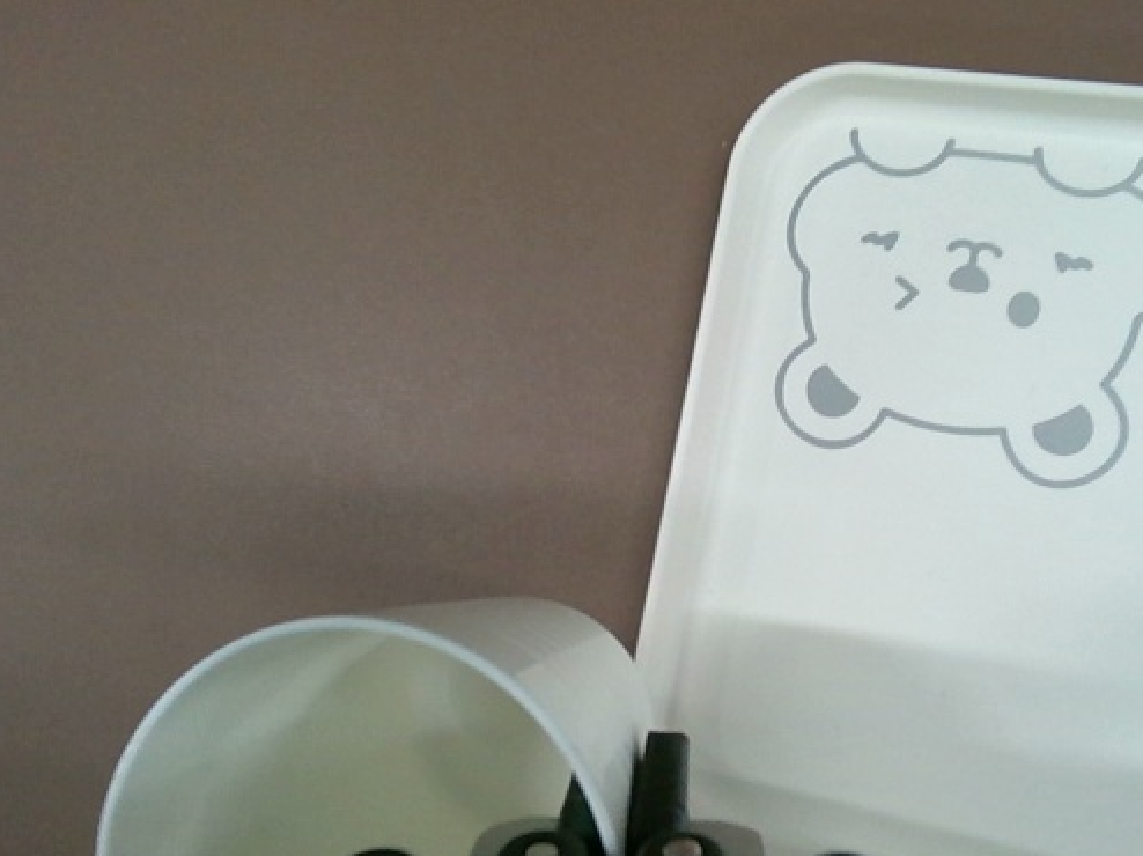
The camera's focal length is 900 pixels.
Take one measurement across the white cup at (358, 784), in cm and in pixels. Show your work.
True size ≈ 7.0 cm
Endpoints: (116, 769), (626, 802)
Apparent size = √((626 - 116)² + (802 - 769)²) = 511 px
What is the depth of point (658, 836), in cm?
12.4
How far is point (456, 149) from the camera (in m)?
0.286
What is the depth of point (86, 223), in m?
0.319
